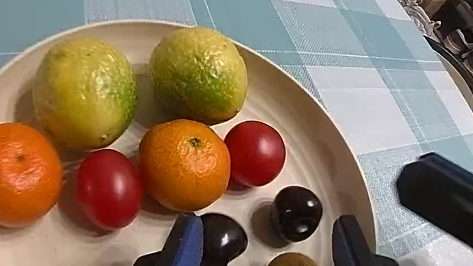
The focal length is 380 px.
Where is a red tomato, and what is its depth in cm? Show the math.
Position in the image: (256, 149)
Opposite edges: (250, 120), (263, 185)
Size in the image = sqrt((263 - 250)^2 + (185 - 120)^2) = 66 px
True size ≈ 3.0 cm
Depth = focal length * true size / size in the image = 380 * 3.0 / 66 = 17.3 cm
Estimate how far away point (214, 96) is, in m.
0.162
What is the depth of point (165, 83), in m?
0.160
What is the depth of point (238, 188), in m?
0.181
